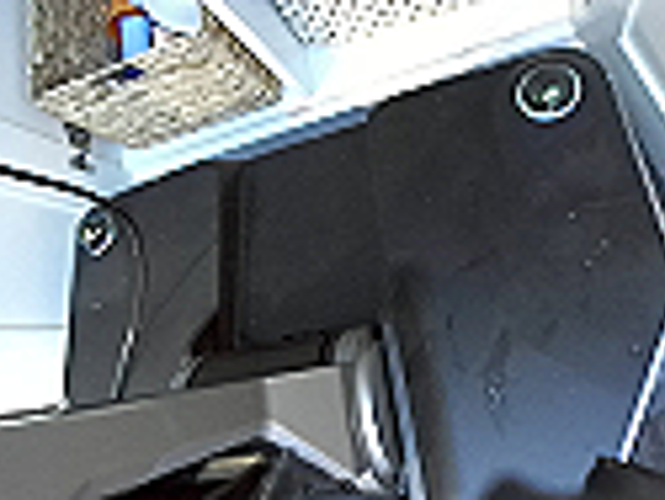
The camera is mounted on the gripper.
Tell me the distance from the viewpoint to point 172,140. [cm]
Approximately 82.5 cm
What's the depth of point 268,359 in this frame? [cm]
Approximately 37.2 cm
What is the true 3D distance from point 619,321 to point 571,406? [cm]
Approximately 7.5 cm
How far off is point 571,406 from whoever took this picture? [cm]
Approximately 34.1 cm
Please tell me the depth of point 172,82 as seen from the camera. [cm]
Approximately 66.3 cm
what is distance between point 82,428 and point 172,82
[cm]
Approximately 59.7 cm
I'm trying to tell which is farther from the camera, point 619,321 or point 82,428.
Point 619,321
